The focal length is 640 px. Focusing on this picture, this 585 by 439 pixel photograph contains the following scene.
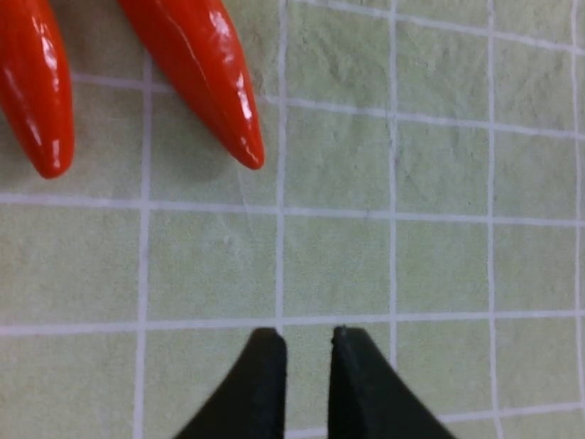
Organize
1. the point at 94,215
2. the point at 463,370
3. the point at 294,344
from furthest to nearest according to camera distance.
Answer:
1. the point at 463,370
2. the point at 294,344
3. the point at 94,215

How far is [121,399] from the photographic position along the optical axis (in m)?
0.205

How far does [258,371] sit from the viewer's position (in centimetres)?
9.7

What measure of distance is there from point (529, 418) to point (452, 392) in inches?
1.60

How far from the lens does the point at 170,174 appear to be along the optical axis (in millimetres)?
215

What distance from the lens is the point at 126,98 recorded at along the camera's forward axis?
211 millimetres

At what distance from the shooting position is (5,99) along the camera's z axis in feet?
0.593

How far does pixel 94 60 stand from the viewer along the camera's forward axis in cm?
20.7

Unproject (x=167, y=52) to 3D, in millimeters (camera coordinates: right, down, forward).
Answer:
(-40, -53, 203)

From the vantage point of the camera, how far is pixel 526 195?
0.909 ft

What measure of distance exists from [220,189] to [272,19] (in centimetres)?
6.6

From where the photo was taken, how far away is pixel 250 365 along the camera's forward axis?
98mm

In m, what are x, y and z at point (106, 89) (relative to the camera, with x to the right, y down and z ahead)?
(-0.060, -0.042, 0.208)

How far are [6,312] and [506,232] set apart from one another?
0.637 ft

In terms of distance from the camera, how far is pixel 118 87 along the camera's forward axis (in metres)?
0.210

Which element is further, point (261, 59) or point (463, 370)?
point (463, 370)

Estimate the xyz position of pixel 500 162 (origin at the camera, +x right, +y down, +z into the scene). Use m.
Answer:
(0.088, -0.024, 0.272)

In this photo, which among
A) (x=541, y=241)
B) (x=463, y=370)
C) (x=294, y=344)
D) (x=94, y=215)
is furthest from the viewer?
(x=541, y=241)

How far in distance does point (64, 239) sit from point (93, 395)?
5.0 centimetres

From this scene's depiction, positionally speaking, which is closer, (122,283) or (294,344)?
(122,283)

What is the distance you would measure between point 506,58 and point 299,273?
0.135 m

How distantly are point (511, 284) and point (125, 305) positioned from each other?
15.9 cm
